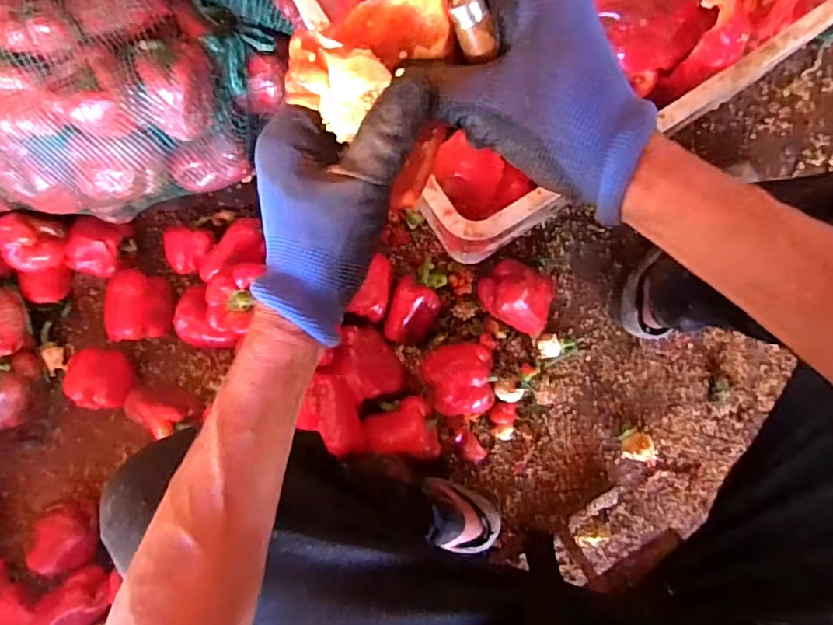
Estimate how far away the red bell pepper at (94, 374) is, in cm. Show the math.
Opposite edges: (62, 378), (136, 378)
Real size ≈ 11.4 cm
Apparent size = 136 - 62 = 74 px
Focal length ≈ 550 px
Distance from the camera = focal length * real size / apparent size = 550 * 11.4 / 74 = 84.7 cm
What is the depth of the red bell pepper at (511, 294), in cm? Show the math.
Opposite edges: (479, 279), (548, 318)
Real size ≈ 10.9 cm
Apparent size = sqrt((548 - 479)^2 + (318 - 279)^2) = 79 px
Distance from the camera = focal length * real size / apparent size = 550 * 10.9 / 79 = 75.9 cm
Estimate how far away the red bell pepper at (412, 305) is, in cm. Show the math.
Opposite edges: (424, 285), (395, 343)
Real size ≈ 9.2 cm
Apparent size = sqrt((424 - 395)^2 + (343 - 285)^2) = 65 px
Distance from the camera = focal length * real size / apparent size = 550 * 9.2 / 65 = 77.8 cm
